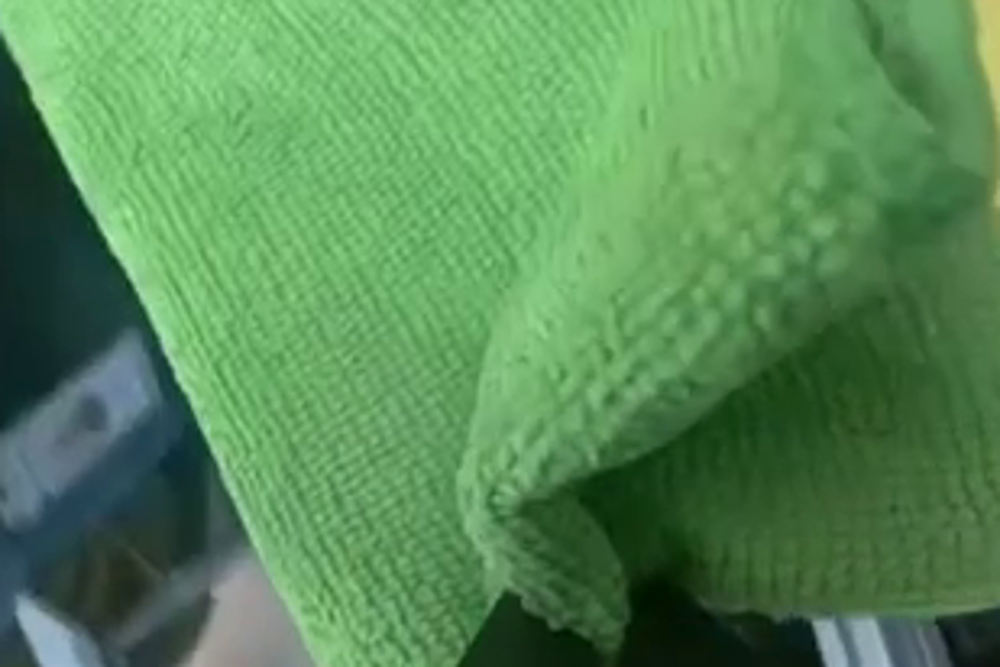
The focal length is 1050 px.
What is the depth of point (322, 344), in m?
0.123
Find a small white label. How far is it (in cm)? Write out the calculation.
Pixel: (40, 454)
Opposite edges: (45, 398), (100, 457)
Span in pixels = √((100 - 45)² + (457 - 398)²) = 81 px
Actual span ≈ 5.2 cm
Distance = focal length · actual span / span in pixels = 1050 · 5.2 / 81 = 67.4 cm
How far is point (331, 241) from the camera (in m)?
0.125
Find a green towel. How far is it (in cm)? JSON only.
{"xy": [516, 108], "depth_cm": 11.9}
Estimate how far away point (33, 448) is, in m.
0.654
